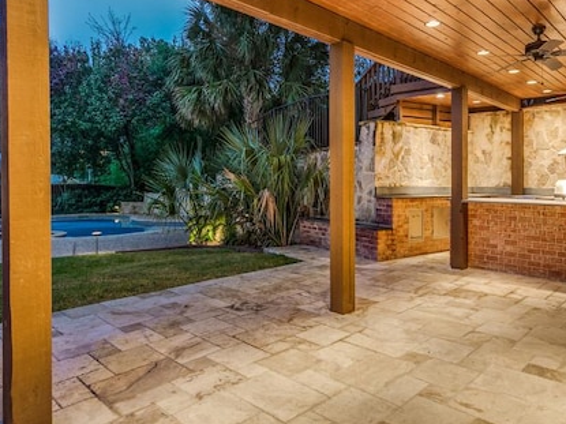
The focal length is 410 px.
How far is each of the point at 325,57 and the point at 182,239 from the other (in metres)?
6.22

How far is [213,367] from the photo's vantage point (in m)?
2.89

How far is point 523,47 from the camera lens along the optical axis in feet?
14.2

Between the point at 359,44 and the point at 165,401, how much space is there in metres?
3.32

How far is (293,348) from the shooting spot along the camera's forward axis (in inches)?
123

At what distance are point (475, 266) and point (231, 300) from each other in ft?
11.6

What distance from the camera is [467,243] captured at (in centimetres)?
575

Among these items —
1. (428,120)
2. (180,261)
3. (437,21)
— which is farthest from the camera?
(428,120)

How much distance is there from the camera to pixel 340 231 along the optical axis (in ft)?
12.6

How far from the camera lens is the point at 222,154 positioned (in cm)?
784

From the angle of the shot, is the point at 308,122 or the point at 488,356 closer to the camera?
the point at 488,356

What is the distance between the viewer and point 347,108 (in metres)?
3.76

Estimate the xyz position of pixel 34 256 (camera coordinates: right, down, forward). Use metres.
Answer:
(-1.21, 0.21, 2.21)

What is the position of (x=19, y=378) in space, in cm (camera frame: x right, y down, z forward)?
(-125, 79, 221)

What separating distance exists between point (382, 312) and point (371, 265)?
2144 millimetres

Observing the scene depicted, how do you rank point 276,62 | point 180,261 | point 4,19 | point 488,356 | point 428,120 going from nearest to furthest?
point 4,19, point 488,356, point 180,261, point 428,120, point 276,62

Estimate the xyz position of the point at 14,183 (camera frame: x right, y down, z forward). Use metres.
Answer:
(-1.26, -0.14, 2.12)

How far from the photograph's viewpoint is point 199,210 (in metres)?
7.69

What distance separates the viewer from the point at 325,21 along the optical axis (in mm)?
3518

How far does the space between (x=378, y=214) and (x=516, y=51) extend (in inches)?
124

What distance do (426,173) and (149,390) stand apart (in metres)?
6.23

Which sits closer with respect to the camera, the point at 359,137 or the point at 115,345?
the point at 115,345

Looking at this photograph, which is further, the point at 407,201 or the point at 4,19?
the point at 407,201
